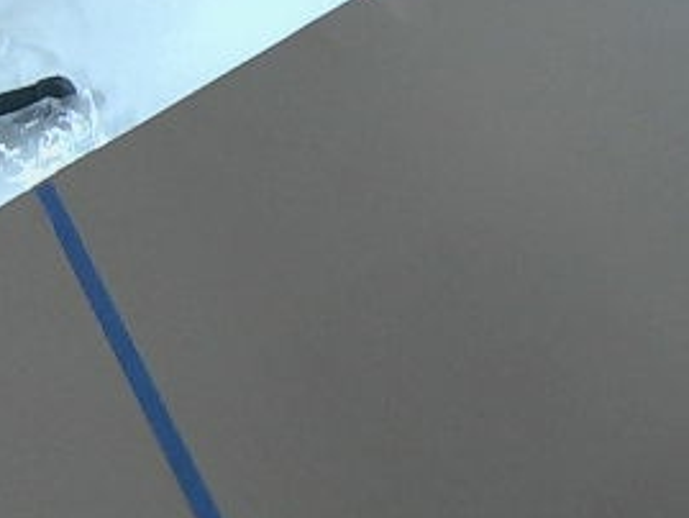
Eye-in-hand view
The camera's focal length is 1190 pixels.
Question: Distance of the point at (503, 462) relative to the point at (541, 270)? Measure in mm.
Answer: About 95 millimetres.

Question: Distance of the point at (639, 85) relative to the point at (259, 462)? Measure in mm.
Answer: About 262 millimetres.

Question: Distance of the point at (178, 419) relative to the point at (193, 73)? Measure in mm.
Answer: About 332 millimetres.

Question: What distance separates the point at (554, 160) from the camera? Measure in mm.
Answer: Roughly 584 millimetres.

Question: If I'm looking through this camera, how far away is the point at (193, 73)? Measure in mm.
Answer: It's roughly 830 millimetres from the lens.

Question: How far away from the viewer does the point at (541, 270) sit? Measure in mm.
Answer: 553 millimetres.

